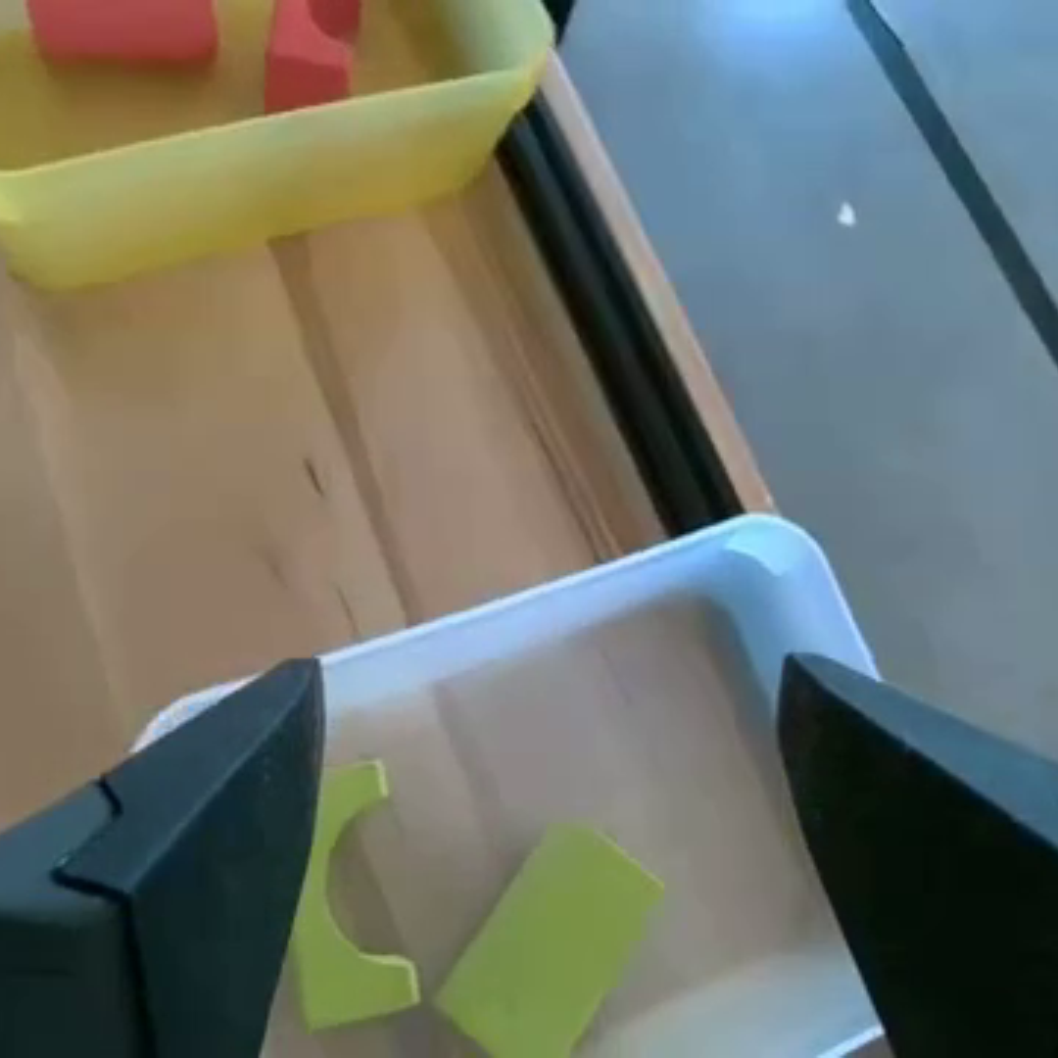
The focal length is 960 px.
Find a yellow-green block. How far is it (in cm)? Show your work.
Location: (548, 956)
Opposite edges: (493, 908), (612, 990)
Size in pixels = √((612 - 493)² + (990 - 908)²) = 145 px
Real size ≈ 3.8 cm
Depth = focal length · real size / size in pixels = 960 · 3.8 / 145 = 25.2 cm
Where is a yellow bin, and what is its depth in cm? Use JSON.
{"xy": [130, 171], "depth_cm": 26.9}
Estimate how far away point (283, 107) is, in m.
0.343
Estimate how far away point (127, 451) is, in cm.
29.8
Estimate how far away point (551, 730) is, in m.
0.297
